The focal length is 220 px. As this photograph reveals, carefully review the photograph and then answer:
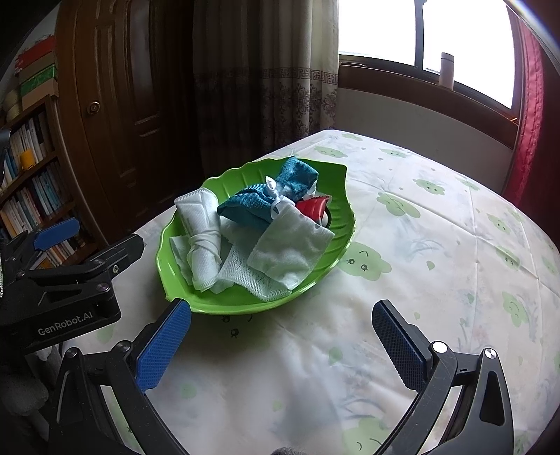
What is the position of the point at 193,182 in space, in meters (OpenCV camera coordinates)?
(-0.586, -0.371, 1.324)

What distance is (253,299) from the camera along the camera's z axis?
0.158 meters

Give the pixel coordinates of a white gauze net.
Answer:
(252, 277)

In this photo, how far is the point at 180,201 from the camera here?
0.194 metres

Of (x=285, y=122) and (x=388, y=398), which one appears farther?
(x=285, y=122)

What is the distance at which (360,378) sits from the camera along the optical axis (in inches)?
4.97

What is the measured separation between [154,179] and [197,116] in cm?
45.4

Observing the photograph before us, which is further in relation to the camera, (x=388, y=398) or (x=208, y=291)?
(x=208, y=291)

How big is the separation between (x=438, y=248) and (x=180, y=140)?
1.335 metres

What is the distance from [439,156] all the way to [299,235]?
0.852 meters

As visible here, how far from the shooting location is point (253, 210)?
17.6cm

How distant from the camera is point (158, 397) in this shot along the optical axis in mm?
113

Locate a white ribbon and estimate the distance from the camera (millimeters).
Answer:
[276, 201], 172 millimeters

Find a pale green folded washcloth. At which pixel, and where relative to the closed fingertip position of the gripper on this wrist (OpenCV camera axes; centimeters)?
(291, 249), offset (0.7, -2.8, 3.9)

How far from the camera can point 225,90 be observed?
2.796 ft

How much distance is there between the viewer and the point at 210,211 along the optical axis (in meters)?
0.192

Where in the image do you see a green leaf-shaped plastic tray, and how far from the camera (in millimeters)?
(168, 252), 173 millimeters

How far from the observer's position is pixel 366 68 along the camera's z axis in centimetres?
62.7

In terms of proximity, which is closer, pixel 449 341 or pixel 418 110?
pixel 449 341

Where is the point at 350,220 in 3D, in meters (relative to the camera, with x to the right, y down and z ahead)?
(0.069, -0.017, 0.204)

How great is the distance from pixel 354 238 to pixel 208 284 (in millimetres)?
158
